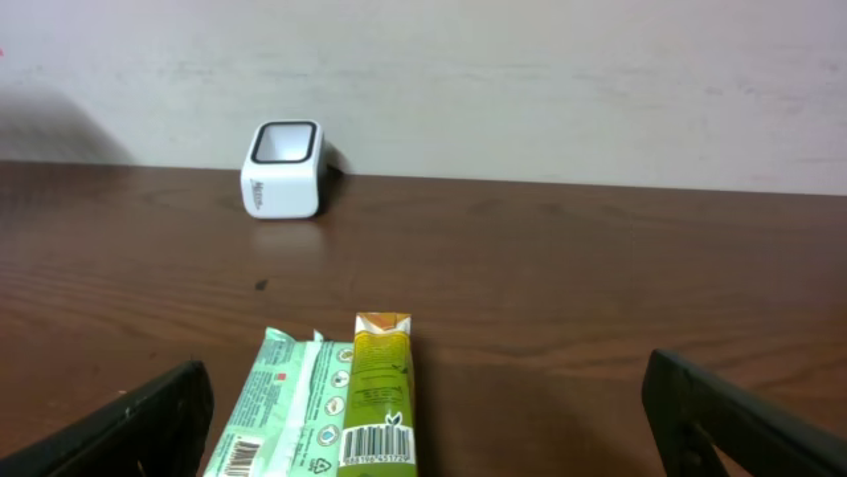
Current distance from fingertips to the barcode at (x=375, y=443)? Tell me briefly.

Straight-line range from the fingertips to the barcode at (x=375, y=443): 12.6cm.

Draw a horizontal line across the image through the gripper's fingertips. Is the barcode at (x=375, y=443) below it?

Yes.

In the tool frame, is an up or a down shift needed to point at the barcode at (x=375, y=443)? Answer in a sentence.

For pointing at the barcode at (x=375, y=443), the required vertical shift in the gripper's own frame is down.

